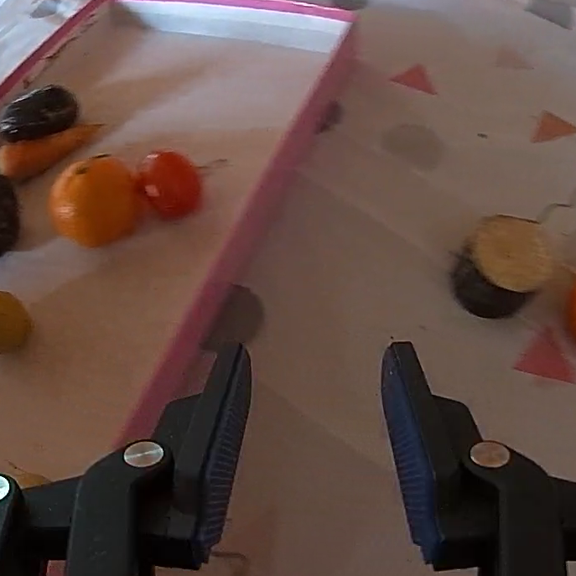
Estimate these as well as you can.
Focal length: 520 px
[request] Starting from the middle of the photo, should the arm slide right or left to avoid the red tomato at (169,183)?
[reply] right
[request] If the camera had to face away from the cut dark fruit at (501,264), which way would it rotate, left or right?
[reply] left
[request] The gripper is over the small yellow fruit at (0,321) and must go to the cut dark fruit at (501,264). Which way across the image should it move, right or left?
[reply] right
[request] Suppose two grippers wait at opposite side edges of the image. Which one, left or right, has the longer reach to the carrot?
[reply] right
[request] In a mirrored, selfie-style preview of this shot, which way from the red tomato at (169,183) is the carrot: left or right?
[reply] right
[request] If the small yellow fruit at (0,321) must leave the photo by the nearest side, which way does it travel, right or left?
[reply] left
